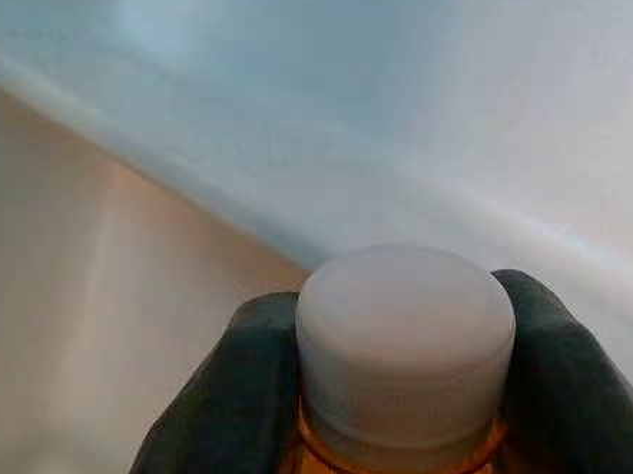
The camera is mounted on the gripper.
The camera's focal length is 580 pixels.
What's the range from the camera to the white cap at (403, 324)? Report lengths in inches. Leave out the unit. 2.8
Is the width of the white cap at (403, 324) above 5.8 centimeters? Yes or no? No
